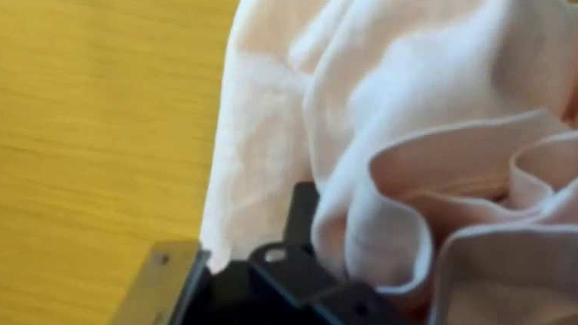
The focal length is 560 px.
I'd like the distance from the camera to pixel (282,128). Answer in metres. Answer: 0.158
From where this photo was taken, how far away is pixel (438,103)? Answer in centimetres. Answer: 12.7
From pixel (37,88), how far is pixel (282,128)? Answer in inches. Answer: 4.0
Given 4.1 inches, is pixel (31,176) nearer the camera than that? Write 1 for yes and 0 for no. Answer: 0
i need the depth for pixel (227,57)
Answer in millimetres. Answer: 167
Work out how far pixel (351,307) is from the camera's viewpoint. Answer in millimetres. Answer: 94
